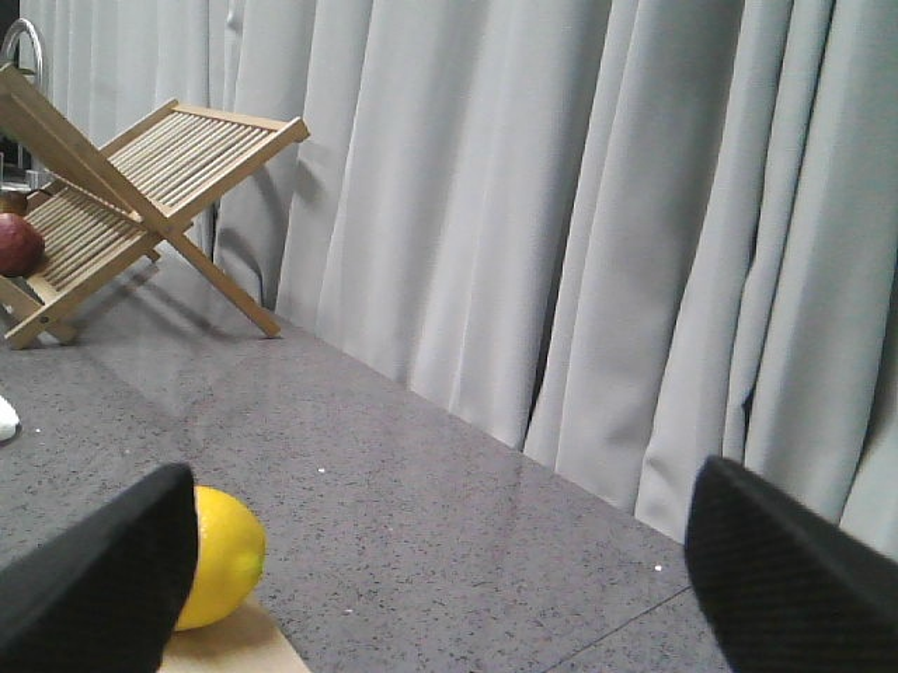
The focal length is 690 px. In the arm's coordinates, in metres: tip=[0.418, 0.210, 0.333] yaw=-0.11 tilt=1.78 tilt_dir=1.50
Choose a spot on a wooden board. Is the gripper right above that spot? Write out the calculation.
Wooden board: pixel (244, 644)
Where the gripper would land: below the picture
Gap right in the picture: about -0.073 m
Gap up in the picture: about 0.195 m
Picture right, in the arm's axes = (cos(yaw), sin(yaw)) = (cos(-0.11), sin(-0.11)) = (0.994, -0.110)
Picture up, in the arm's axes = (-sin(yaw), cos(yaw)) = (0.110, 0.994)
Move = gap right * picture right + gap up * picture up = -0.073 * (0.994, -0.110) + 0.195 * (0.110, 0.994) = (-0.051, 0.202) m
Goal = tip + move = (0.418, 0.210) + (-0.051, 0.202) = (0.367, 0.412) m
Length of the move = sqrt((-0.051)^2 + 0.202^2) = 0.208 m
Lined up (within 0.02 m)? 0.208 >= 0.02, so no
